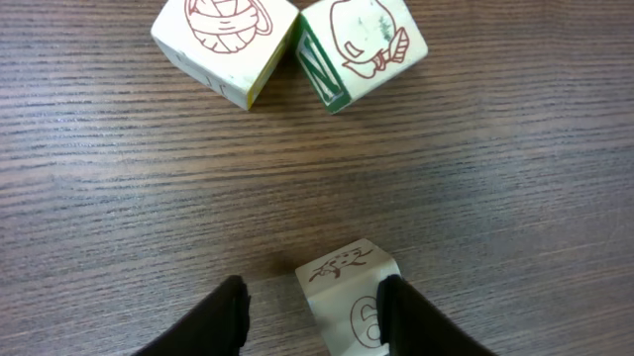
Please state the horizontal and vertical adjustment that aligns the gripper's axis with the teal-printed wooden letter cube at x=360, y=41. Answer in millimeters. right 13 mm; up 67 mm
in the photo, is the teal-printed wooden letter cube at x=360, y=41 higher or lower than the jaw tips higher
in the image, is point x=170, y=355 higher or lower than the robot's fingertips lower
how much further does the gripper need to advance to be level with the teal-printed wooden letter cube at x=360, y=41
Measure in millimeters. roughly 32 mm
